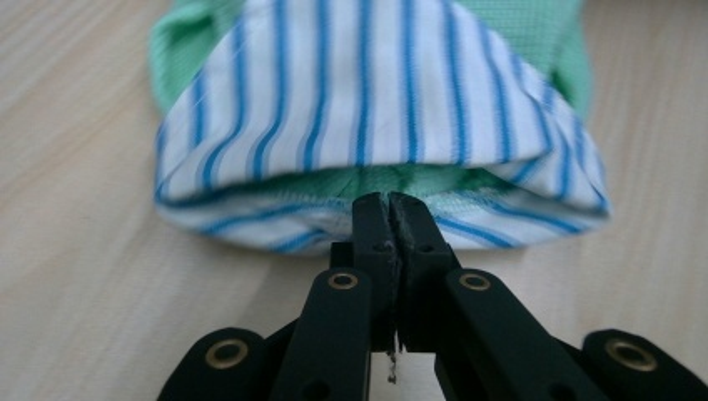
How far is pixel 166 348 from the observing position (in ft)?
0.363

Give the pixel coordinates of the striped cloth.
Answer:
(376,92)

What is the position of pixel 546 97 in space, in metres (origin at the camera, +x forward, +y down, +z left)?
(0.092, -0.026, -0.049)

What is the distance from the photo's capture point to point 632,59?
0.571 feet

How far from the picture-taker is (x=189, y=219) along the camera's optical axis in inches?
4.59

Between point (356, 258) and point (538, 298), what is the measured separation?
0.088 metres

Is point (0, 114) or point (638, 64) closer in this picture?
point (0, 114)

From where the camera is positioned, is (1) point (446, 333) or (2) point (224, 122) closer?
(1) point (446, 333)

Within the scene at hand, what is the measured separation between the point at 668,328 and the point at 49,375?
20.6 cm

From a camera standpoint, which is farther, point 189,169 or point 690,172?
point 690,172

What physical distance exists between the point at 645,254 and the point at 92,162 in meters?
0.210

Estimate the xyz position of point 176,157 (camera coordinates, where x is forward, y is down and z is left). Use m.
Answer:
(0.117, -0.014, 0.058)

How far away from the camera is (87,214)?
121 millimetres

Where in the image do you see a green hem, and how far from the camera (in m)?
(376,177), 0.107 m

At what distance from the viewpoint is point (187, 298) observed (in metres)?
0.116

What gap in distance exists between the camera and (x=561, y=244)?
13.8 centimetres

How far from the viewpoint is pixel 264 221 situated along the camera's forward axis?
12.0cm

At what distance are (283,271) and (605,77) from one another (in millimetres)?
169

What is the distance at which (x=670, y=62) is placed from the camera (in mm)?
176
